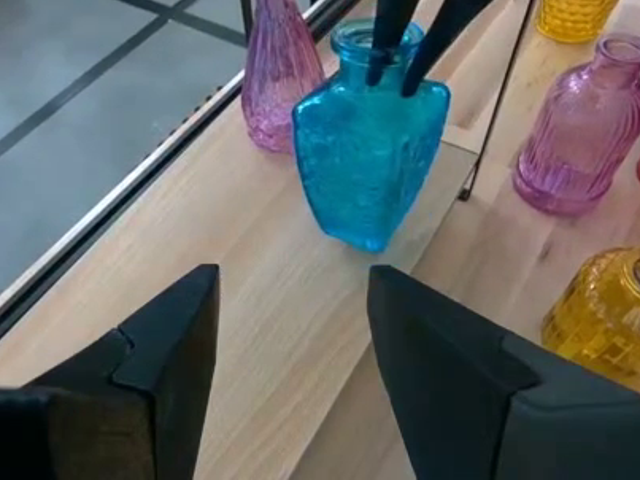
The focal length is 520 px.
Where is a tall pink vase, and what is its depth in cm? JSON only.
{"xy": [285, 75], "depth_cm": 35.3}
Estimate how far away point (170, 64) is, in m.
1.965
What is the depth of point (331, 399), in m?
0.281
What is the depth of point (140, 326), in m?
0.075
